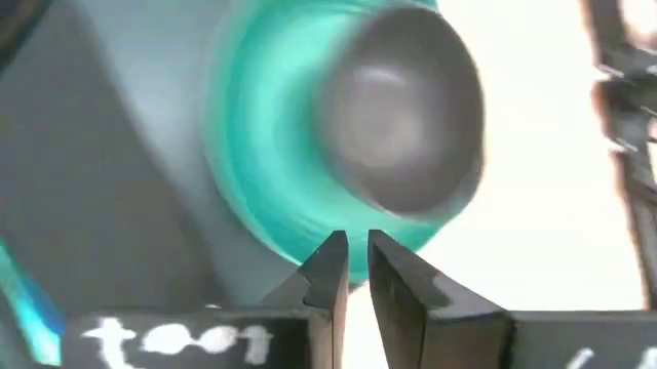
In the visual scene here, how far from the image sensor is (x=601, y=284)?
0.505m

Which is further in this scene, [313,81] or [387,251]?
[313,81]

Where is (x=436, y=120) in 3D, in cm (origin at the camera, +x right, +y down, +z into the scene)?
(9.2, -5.8, 28.9)

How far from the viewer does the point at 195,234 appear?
0.251 metres

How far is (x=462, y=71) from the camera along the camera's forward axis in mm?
264

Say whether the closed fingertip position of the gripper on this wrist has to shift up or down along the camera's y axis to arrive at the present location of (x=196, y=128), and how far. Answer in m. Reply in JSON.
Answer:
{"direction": "up", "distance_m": 0.064}

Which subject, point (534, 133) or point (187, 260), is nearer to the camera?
point (187, 260)

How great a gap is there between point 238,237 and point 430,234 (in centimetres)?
18.6

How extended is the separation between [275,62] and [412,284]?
0.785 feet

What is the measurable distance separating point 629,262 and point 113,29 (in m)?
0.752

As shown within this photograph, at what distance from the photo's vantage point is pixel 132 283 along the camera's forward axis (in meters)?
0.232

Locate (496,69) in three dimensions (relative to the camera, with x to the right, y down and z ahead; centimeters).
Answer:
(19.7, -14.1, 39.2)

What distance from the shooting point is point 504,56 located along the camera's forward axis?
398mm

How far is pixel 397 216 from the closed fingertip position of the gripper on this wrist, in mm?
124

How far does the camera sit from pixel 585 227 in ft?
1.581

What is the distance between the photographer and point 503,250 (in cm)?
40.4

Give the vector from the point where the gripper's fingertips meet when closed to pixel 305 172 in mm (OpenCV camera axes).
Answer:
(-32, -32, 176)

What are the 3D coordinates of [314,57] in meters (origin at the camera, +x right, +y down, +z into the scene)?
(-0.014, -0.111, 0.284)

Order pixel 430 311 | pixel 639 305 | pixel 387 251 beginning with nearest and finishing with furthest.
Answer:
pixel 430 311
pixel 387 251
pixel 639 305

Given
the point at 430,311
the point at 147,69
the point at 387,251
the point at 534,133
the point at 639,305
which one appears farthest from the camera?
the point at 639,305

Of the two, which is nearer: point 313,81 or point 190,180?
point 190,180

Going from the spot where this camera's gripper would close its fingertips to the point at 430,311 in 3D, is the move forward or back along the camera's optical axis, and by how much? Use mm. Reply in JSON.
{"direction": "back", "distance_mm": 50}

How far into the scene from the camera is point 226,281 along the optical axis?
0.856ft

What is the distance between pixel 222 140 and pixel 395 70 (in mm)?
153

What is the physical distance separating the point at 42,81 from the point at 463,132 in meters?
0.302

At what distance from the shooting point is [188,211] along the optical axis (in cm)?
24.8
